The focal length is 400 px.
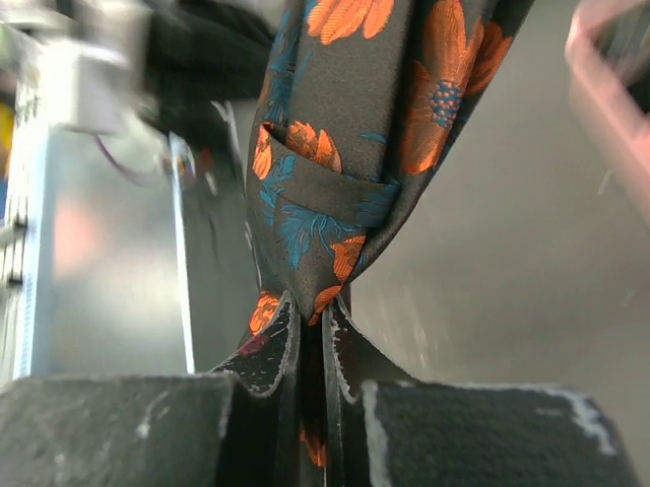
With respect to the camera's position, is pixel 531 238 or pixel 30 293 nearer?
pixel 531 238

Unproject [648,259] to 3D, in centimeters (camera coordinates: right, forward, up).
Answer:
(28.9, 35.1, -1.1)

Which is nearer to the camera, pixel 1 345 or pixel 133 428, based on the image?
pixel 133 428

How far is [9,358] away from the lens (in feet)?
2.28

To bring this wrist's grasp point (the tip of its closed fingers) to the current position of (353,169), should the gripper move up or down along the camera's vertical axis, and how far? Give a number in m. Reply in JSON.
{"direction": "up", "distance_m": 0.040}

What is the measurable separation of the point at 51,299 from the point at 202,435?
81.3cm

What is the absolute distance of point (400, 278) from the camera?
1.457ft

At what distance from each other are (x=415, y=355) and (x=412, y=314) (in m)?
0.04

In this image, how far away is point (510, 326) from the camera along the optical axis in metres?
0.39

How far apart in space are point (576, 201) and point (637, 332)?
13.0cm

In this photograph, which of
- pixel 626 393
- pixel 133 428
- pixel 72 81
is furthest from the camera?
pixel 626 393

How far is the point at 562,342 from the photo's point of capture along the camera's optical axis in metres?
0.36

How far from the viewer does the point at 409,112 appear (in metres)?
0.10

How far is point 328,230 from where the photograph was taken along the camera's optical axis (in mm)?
110

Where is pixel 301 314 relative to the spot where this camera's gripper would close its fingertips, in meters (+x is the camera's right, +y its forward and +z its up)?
(-0.003, -0.032, 0.000)

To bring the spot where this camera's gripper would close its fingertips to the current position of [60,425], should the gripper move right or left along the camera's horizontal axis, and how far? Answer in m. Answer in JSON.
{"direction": "left", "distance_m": 0.018}

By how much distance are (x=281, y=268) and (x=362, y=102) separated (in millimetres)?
52

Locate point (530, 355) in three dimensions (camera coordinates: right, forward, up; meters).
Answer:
(0.193, 0.371, -0.102)

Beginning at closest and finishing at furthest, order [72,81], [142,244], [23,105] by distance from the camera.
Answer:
[72,81] < [142,244] < [23,105]

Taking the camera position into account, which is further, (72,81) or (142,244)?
(142,244)

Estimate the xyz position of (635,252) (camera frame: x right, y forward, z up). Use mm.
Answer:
(282, 357, -5)

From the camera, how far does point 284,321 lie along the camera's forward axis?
110 mm

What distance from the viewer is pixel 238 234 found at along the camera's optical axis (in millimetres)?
555

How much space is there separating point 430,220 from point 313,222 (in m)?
0.36

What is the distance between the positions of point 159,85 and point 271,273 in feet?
0.50

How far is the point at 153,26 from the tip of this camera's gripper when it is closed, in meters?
0.17

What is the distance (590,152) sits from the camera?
1.293 ft
